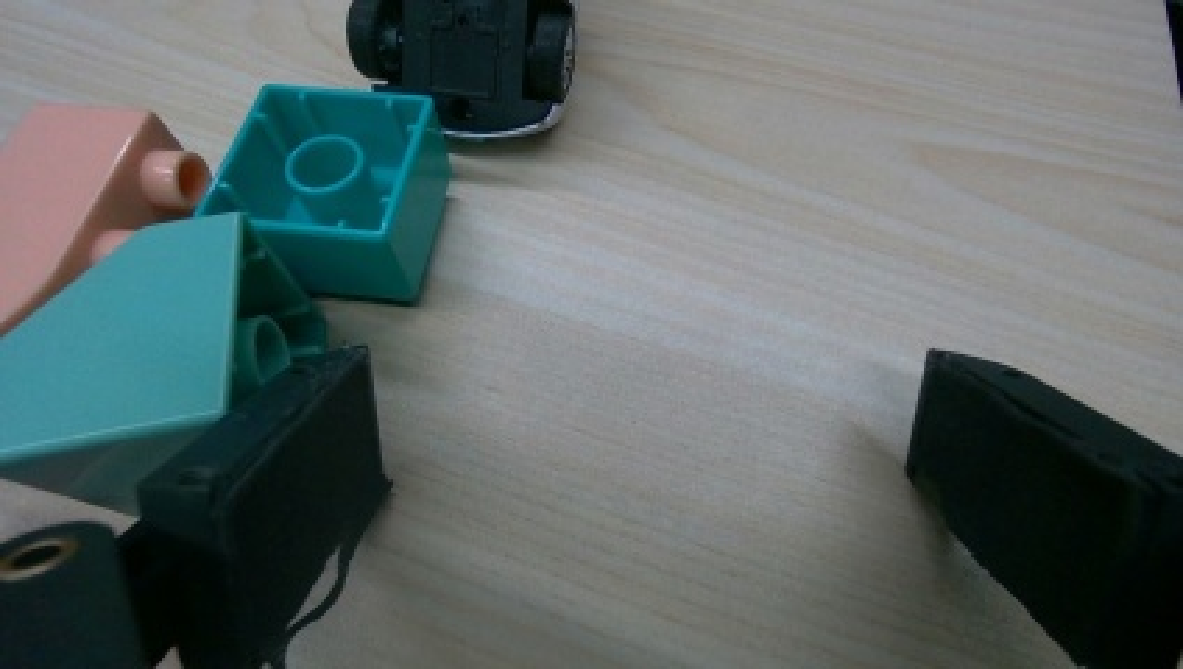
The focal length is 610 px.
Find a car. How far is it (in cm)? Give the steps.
Location: (461, 45)
Edge pixels: (358, 69), (573, 69)
Size in the image = 573 - 358 = 215 px
Physical size ≈ 4.4 cm
Depth = focal length × physical size / size in the image = 610 × 4.4 / 215 = 12.5 cm
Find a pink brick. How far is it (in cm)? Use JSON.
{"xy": [68, 196], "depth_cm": 8.6}
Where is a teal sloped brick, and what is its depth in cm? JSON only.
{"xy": [124, 366], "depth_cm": 7.4}
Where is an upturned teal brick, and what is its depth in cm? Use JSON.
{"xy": [344, 188], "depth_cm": 10.0}
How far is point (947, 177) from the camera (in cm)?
13.0
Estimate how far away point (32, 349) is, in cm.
7.4
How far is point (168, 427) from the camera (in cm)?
7.1
